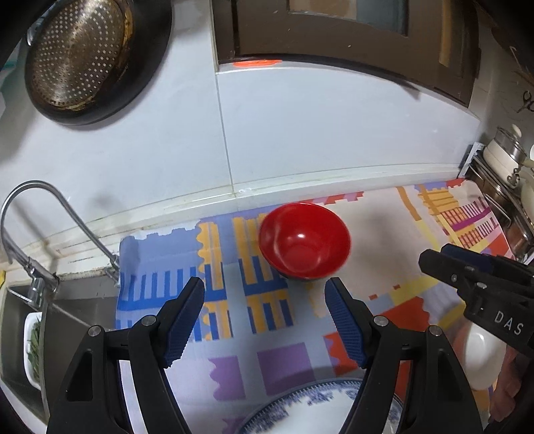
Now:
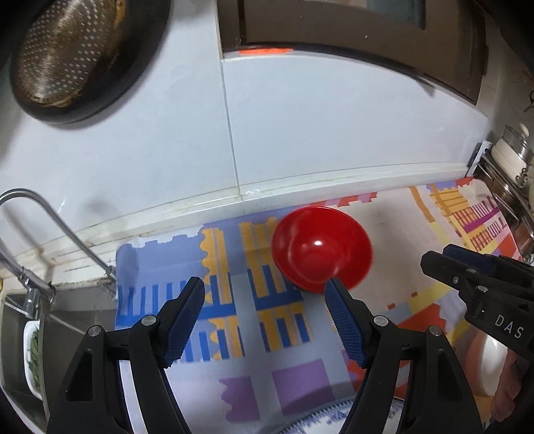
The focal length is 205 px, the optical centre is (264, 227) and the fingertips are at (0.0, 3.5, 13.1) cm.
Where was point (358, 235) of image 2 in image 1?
[339, 230]
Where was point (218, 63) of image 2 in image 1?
[213, 75]
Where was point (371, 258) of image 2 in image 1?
[350, 250]
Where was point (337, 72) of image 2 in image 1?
[324, 81]
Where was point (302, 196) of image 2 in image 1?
[291, 194]
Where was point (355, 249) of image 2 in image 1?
[335, 242]
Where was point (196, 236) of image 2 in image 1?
[193, 229]
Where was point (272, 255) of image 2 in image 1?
[259, 246]
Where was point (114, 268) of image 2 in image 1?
[117, 257]
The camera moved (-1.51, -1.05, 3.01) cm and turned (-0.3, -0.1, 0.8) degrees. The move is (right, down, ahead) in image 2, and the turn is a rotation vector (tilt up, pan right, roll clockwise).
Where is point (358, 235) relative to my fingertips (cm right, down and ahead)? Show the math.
In image 1: (339, 230)
Lens distortion: too large to triangulate
Estimated depth ≈ 24.1 cm
Right of the camera ≈ 11.9 cm
Down from the camera ≈ 1.1 cm
From the fingertips = (right, down, depth) - fingertips = (11.9, 1.1, 24.1) - (0.0, 3.5, 13.1) = (11.9, -2.4, 11.0) cm
Is that point where the fingertips would close? no
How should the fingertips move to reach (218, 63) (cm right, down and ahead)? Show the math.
In image 1: (213, 75)
Lens distortion: too large to triangulate
Estimated depth ≈ 16.2 cm
Right of the camera ≈ -4.9 cm
Down from the camera ≈ -17.2 cm
From the fingertips = (right, down, depth) - fingertips = (-4.9, -17.2, 16.2) - (0.0, 3.5, 13.1) = (-4.9, -20.7, 3.1) cm
Is that point where the fingertips would close? no
